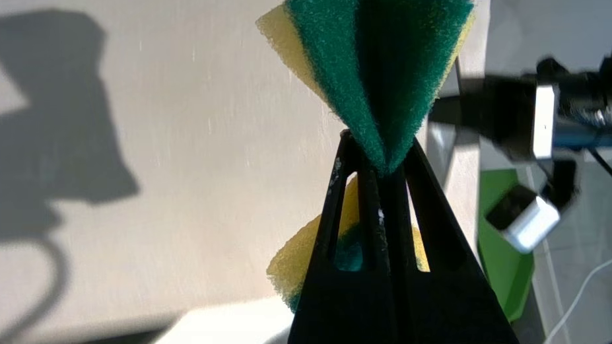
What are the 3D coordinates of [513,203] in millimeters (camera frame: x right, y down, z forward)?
(159, 24, 320)

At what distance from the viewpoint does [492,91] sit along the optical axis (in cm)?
29.5

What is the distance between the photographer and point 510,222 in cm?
31.2

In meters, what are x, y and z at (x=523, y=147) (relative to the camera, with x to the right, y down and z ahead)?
(0.143, -0.016, 0.271)

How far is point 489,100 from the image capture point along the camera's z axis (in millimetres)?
297

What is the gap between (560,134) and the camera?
27.1 centimetres

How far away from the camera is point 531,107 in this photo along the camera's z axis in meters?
0.260

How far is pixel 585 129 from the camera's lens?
0.271m

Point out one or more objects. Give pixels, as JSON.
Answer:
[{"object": "sponge", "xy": [379, 59]}, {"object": "board", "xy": [181, 111]}]

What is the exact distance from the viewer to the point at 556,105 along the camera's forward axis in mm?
260

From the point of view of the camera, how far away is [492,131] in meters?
0.301
